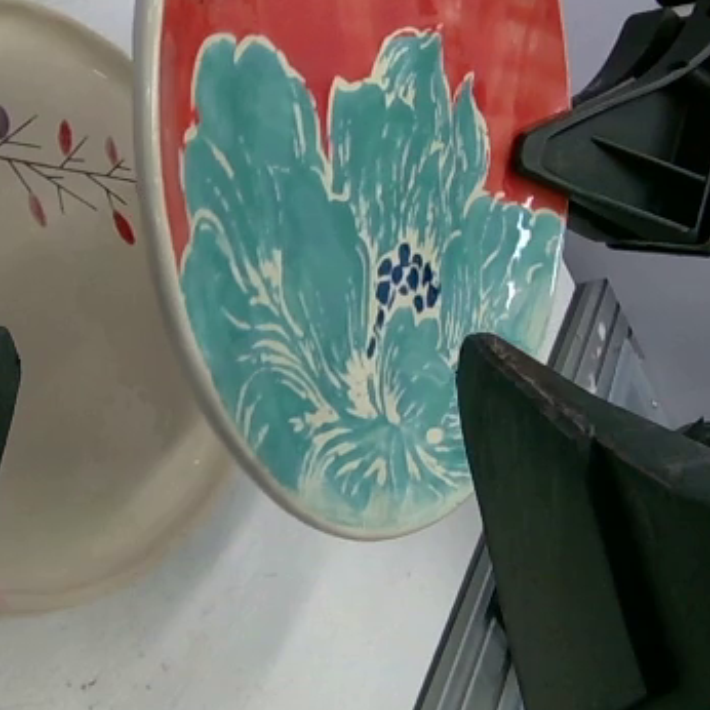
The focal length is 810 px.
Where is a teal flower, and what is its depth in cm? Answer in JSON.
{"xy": [347, 251], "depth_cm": 20.4}
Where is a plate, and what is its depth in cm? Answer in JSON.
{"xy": [351, 35], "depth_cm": 20.5}
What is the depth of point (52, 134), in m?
0.30
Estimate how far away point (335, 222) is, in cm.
19.9
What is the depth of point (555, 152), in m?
0.28
